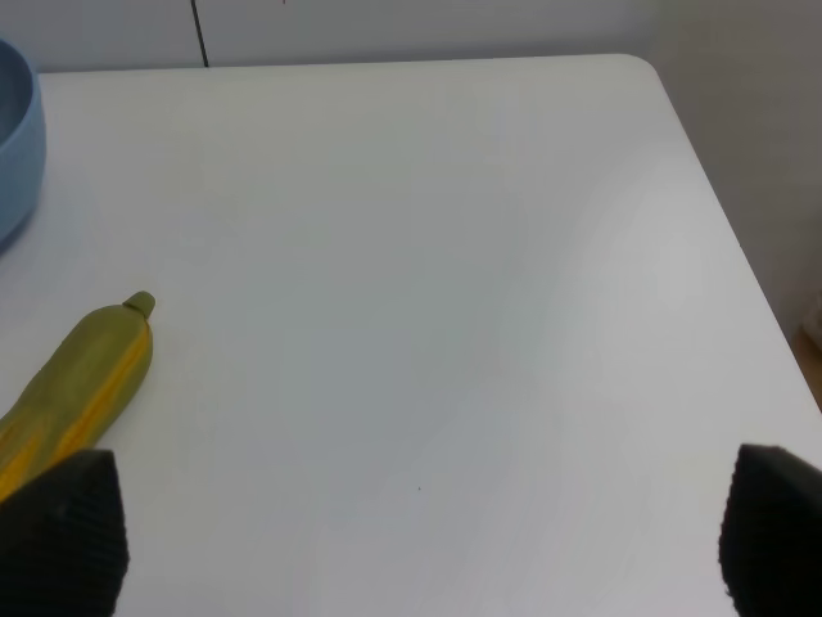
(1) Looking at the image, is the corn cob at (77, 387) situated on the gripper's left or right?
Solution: Should be left.
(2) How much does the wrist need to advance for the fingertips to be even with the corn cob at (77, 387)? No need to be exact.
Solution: About 10 inches, forward only.
